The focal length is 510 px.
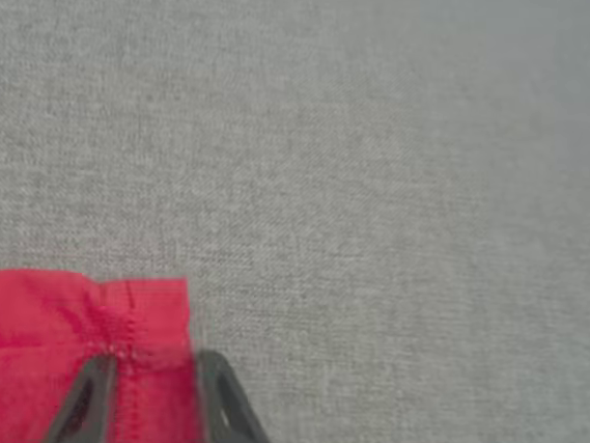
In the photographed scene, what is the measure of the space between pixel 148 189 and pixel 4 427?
0.061 meters

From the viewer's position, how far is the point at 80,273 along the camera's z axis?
100mm

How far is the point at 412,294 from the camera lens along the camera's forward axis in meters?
0.131

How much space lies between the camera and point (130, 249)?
0.108 meters

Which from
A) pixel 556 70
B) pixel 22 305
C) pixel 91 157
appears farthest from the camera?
pixel 556 70

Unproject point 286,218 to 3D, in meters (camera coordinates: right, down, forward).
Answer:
(-0.002, -0.001, 0.127)

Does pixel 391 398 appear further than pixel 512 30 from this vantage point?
No

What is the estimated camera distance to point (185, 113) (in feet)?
0.427

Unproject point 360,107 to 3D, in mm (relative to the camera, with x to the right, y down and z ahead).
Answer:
(16, -29, 152)

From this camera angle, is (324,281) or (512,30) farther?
(512,30)

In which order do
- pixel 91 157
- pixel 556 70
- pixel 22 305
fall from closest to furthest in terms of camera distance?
1. pixel 22 305
2. pixel 91 157
3. pixel 556 70

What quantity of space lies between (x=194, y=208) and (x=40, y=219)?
0.035 metres

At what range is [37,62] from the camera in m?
0.122

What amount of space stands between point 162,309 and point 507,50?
0.449 feet

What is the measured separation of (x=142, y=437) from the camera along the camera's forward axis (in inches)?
3.54

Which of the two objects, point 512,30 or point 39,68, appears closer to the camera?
point 39,68

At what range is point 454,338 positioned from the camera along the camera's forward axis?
0.129 m

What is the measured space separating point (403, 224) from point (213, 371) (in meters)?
0.069

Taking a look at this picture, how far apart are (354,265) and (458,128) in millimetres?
55

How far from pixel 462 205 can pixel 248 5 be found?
79 mm

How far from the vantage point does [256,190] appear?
12.7cm

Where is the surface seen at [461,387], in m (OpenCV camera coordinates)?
(0.037, 0.038, 0.125)

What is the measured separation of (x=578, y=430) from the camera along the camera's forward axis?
132 mm
